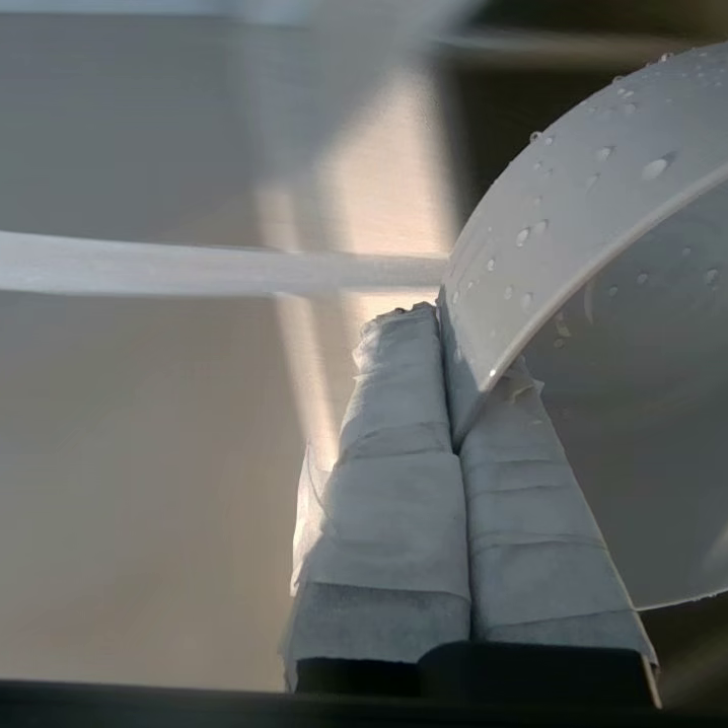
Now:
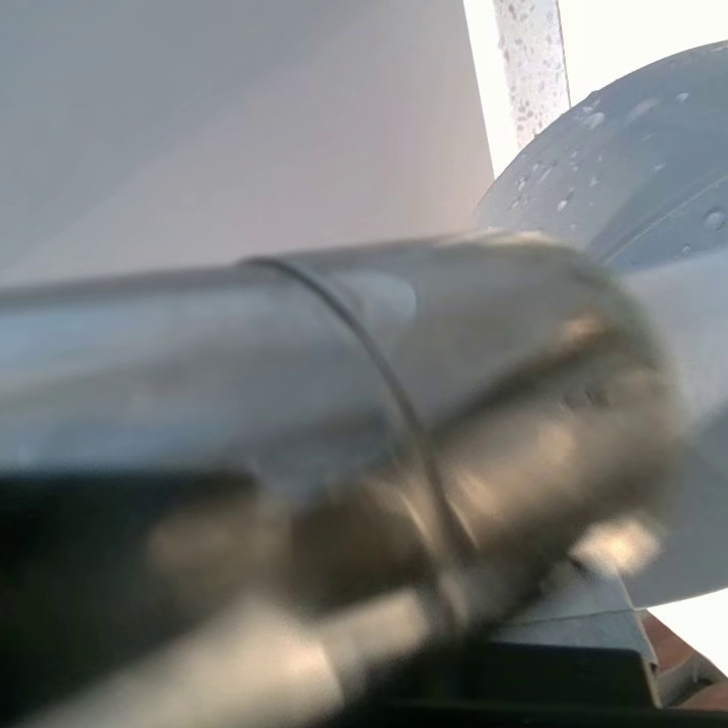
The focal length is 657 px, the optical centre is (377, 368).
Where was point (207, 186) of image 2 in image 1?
[47, 327]
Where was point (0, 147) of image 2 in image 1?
out of view
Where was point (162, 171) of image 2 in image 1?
[15, 314]
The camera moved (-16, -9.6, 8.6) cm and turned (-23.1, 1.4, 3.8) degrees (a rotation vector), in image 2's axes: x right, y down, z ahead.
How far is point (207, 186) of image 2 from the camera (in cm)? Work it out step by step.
In image 1: (47, 327)
Lens distortion: small
Corrected for the turn = (47, 327) rotated by (23.1, -1.4, -3.8) degrees = (-23, 63)
Shift in x = -23 - 207 = -230 px
Pixels from centre = -23 - 377 = -400 px
Depth = (focal length * move right - pixels from centre * move ahead) / shift = (657 * (-16) - (-400) * 8.6) / (-230) = (-10512 - (-3440)) / (-230) = -7072 / (-230) = 30.7 cm
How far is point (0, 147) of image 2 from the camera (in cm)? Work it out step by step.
In image 1: out of view, so can't triangulate
Depth by eye: about 26.3 cm
